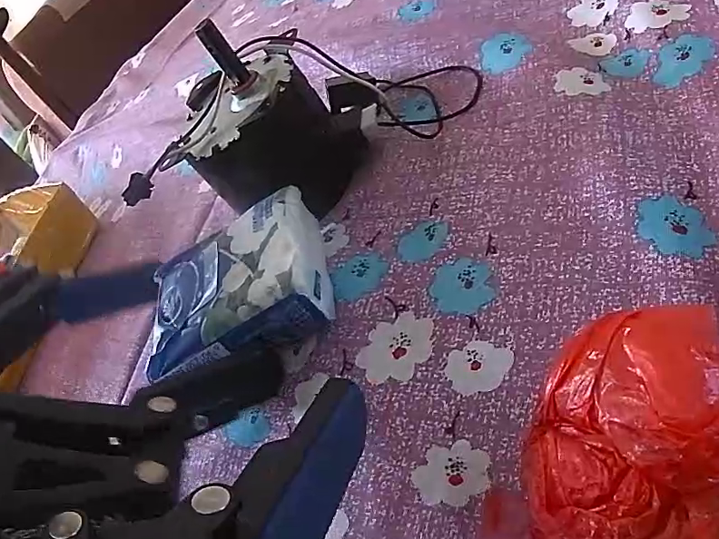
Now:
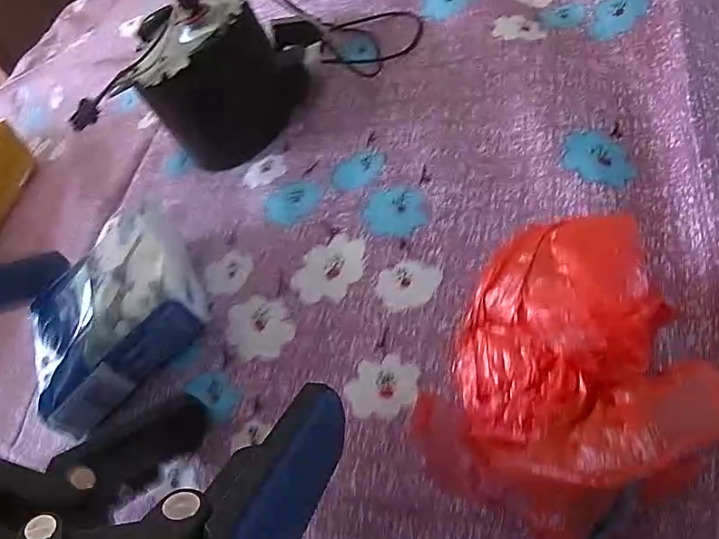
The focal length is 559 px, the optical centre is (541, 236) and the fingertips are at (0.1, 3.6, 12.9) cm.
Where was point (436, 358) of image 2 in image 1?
[507, 446]
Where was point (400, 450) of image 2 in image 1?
out of view
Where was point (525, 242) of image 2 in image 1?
[596, 336]
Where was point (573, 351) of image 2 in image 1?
[647, 461]
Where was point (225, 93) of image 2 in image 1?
[281, 160]
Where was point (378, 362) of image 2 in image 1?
[447, 448]
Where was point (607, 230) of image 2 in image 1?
[683, 326]
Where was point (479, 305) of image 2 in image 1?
[549, 401]
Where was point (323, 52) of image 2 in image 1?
[380, 114]
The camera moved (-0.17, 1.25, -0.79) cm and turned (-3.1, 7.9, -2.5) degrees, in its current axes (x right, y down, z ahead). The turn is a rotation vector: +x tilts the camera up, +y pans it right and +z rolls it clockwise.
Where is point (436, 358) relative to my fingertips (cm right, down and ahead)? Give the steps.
In image 1: (507, 446)
Lens distortion: too large to triangulate
Estimated depth ≈ 13.8 cm
Right of the camera = (x − centre x) × depth ÷ focal length = (436 − 541) × 13.8 ÷ 559 = -2.6 cm
Down from the camera = (y − centre y) × depth ÷ focal length = (358 − 236) × 13.8 ÷ 559 = 3.0 cm
From the fingertips = (right, down, depth) − fingertips = (-2.6, 3.0, 13.8) − (0.1, 3.6, 12.9) = (-2.7, -0.6, 0.9) cm
Between the fingers? maybe
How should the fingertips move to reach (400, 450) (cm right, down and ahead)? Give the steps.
In image 1: out of view, so can't triangulate
Estimated depth ≈ 12.6 cm
Right of the camera ≈ -3.4 cm
Down from the camera ≈ 5.2 cm
From the fingertips = (right, down, depth) − fingertips = (-3.4, 5.2, 12.6) − (0.1, 3.6, 12.9) = (-3.5, 1.6, -0.3) cm
Between the fingers? maybe
